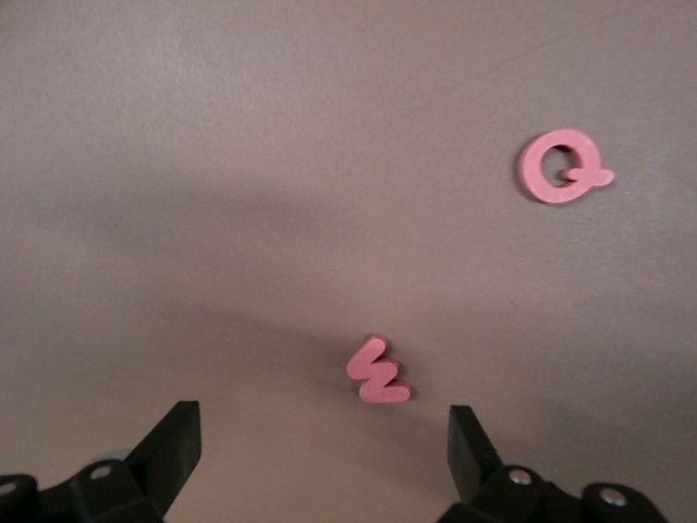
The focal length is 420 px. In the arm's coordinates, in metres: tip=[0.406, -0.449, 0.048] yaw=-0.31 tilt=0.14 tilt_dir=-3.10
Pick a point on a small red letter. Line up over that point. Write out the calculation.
Small red letter: at (377, 373)
Going straight down, the gripper lands at: (346, 370)
Gap right in the picture ≈ 0.016 m
Gap up in the picture ≈ 0.002 m
Picture right, in the arm's axes = (cos(yaw), sin(yaw)) = (cos(-0.31), sin(-0.31)) = (0.952, -0.305)
Picture up, in the arm's axes = (-sin(yaw), cos(yaw)) = (0.305, 0.952)
Move = gap right * picture right + gap up * picture up = 0.016 * (0.952, -0.305) + 0.002 * (0.305, 0.952) = (0.016, -0.003) m
Goal = tip + move = (0.406, -0.449) + (0.016, -0.003) = (0.422, -0.452) m
Length of the move = sqrt(0.016^2 + (-0.003)^2) = 0.016 m
Lined up already (within 0.02 m)? 0.016 < 0.02, so yes
